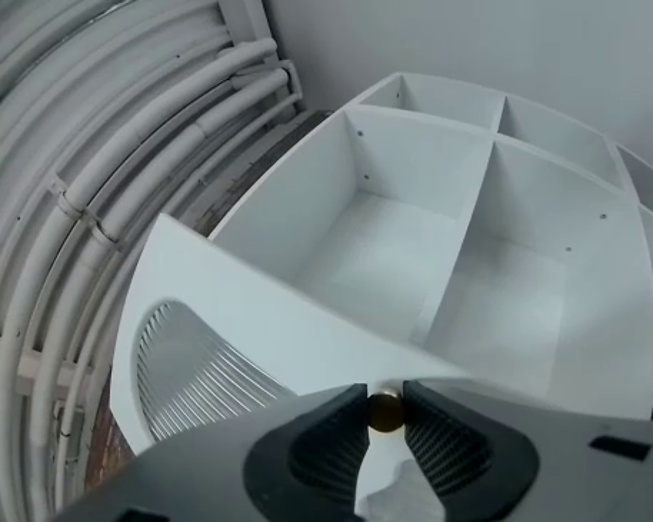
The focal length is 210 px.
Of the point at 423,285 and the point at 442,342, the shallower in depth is the point at 442,342.
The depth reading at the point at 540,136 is 14.1 in.
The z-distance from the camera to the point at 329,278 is 19.6 in.
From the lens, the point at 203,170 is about 32.3 in away.
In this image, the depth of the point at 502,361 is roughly 11.9 in.
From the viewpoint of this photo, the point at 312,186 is 17.8 in away.
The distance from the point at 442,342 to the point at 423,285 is 5.0 in.
